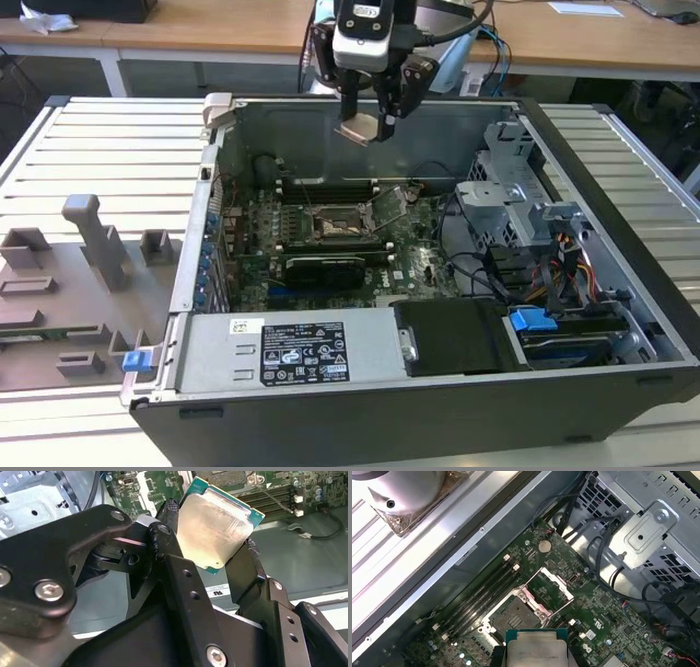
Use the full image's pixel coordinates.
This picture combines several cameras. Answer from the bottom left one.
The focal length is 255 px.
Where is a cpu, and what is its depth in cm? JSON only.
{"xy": [214, 530], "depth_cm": 14.3}
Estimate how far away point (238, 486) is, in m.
0.315
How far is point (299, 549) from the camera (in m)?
0.296
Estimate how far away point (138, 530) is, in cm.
11.2
